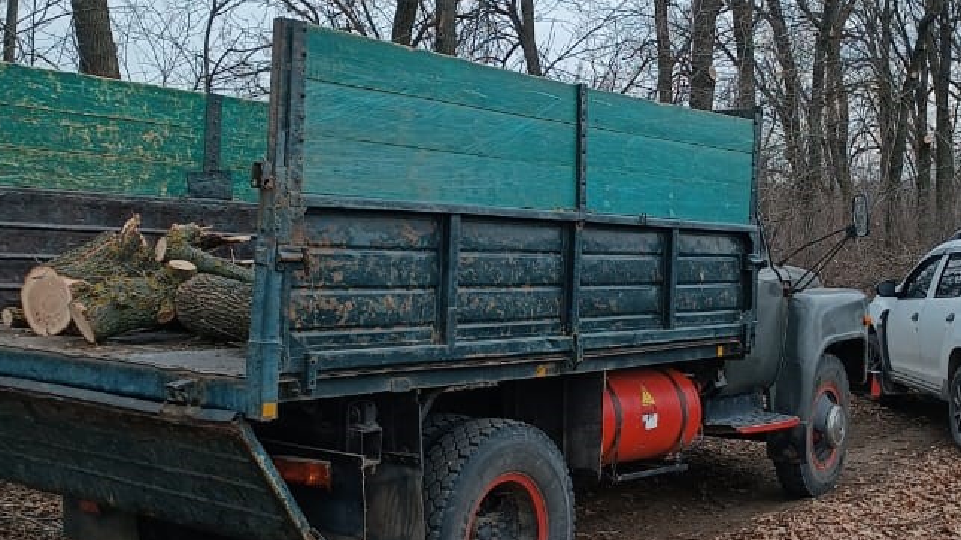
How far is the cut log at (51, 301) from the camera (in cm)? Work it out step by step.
Edges: (46, 264), (46, 336)
Actual size ≈ 30.2 cm
Apparent size = 336 - 264 = 72 px
Focal length ≈ 1190 px
Depth = focal length × actual size / apparent size = 1190 × 30.2 / 72 = 499.1 cm
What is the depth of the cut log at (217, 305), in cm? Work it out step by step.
Edges: (174, 308), (251, 308)
Actual size ≈ 31.8 cm
Apparent size = 251 - 174 = 77 px
Depth = focal length × actual size / apparent size = 1190 × 31.8 / 77 = 491.5 cm
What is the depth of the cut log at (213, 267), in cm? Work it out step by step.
Edges: (166, 257), (254, 278)
Actual size ≈ 39.2 cm
Apparent size = √((254 - 166)² + (278 - 257)²) = 90 px
Depth = focal length × actual size / apparent size = 1190 × 39.2 / 90 = 518.3 cm
